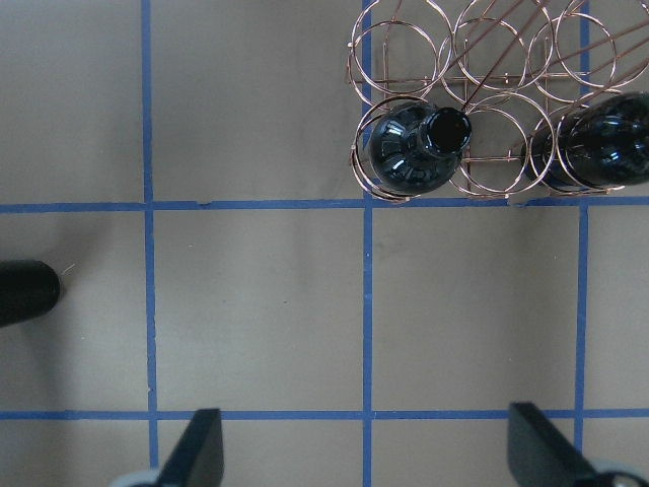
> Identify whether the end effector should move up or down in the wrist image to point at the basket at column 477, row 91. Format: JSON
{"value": "up"}
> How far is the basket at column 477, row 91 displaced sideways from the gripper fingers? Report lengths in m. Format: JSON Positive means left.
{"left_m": -0.148}
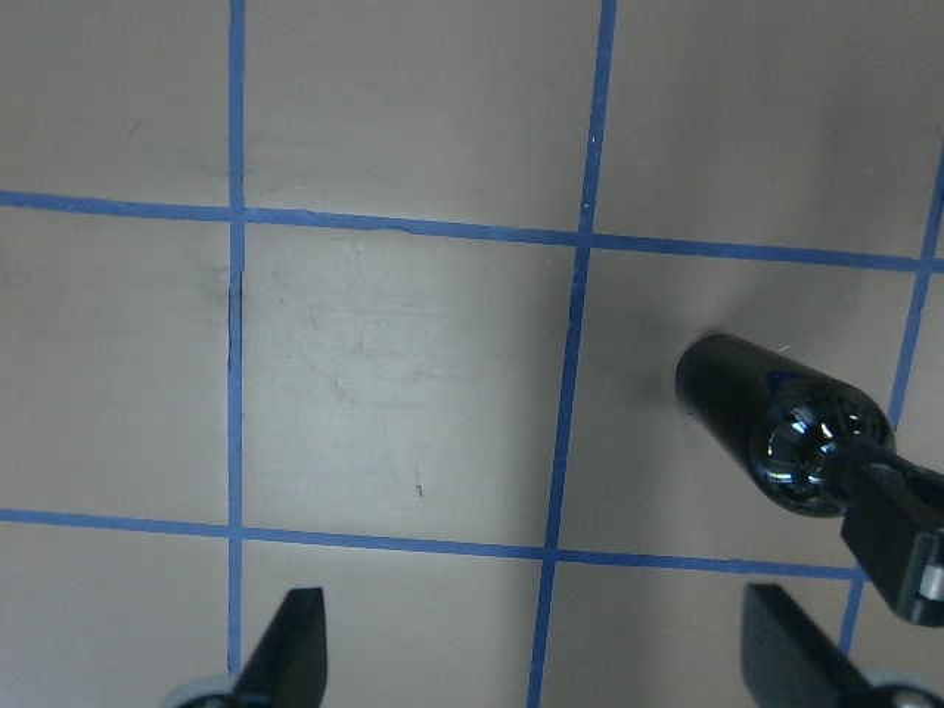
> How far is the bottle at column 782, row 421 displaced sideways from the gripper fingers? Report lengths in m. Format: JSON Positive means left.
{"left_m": -0.140}
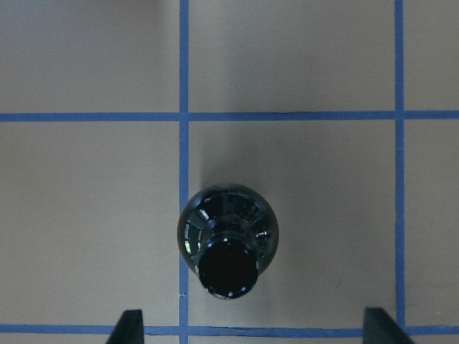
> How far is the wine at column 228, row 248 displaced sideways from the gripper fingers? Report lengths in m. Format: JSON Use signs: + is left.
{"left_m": 0.010}
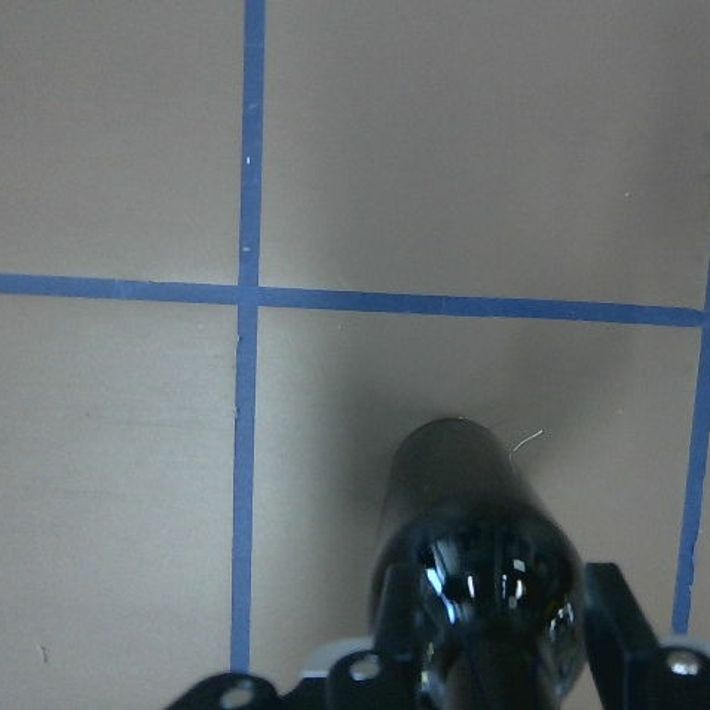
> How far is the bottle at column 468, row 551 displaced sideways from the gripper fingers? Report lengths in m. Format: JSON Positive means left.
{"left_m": 0.007}
